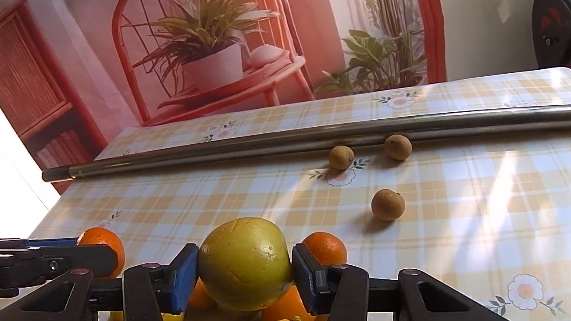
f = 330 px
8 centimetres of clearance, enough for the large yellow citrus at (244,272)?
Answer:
Yes.
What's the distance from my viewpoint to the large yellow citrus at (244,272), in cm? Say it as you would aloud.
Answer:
Eleven centimetres.
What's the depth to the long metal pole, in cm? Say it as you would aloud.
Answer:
Thirty-nine centimetres.
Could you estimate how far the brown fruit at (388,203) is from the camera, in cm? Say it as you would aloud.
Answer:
Twenty-five centimetres.
